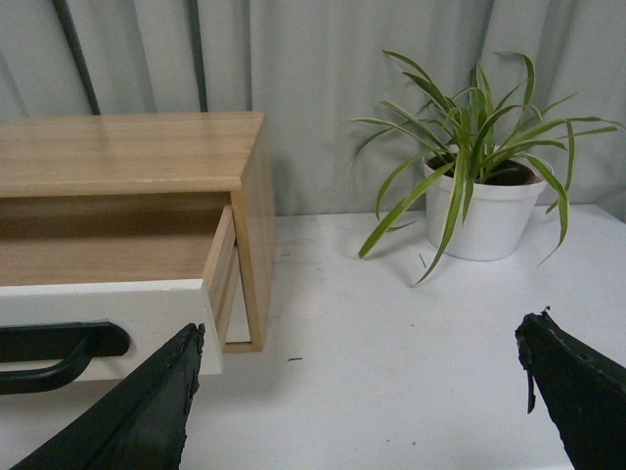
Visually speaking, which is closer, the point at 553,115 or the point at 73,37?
the point at 73,37

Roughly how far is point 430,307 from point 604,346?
0.633 ft

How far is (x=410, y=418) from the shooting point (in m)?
0.37

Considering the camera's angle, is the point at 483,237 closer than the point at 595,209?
Yes

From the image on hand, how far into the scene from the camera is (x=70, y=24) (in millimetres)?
533

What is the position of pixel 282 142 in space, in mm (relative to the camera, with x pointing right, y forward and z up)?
(-51, 632, 158)

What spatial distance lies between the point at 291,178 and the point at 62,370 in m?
0.50

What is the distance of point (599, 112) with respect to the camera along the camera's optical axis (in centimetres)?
59.7

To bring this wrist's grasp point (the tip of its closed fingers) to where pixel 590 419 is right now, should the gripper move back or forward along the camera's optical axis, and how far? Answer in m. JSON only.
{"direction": "back", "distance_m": 0.023}

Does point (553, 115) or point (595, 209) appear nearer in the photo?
point (553, 115)

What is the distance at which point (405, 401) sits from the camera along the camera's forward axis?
0.38 meters

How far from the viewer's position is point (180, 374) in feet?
0.28

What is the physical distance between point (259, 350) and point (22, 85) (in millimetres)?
510

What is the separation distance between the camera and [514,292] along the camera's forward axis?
521 mm

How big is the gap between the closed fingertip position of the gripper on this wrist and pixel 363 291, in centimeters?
43.8

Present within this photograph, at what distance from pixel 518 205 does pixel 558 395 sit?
49.3 cm

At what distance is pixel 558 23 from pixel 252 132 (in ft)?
1.54

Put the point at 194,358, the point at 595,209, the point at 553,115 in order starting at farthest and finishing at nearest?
the point at 595,209, the point at 553,115, the point at 194,358

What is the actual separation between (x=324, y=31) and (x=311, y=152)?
0.18 meters

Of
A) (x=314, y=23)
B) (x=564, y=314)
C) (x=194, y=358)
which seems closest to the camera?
(x=194, y=358)

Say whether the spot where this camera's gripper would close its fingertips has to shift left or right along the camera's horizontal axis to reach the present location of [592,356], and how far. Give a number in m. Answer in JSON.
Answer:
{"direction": "right", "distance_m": 0.050}

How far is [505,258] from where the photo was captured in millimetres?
587

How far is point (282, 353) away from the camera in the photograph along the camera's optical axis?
17.22 inches

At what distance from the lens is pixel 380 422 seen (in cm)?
36.4

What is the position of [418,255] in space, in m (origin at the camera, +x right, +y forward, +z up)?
(0.161, 0.602, -0.024)

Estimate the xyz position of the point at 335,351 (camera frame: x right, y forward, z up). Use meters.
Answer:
(0.025, 0.441, -0.126)

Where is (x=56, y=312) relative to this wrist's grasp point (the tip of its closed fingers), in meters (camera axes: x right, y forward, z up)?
(-0.160, 0.128, -0.021)
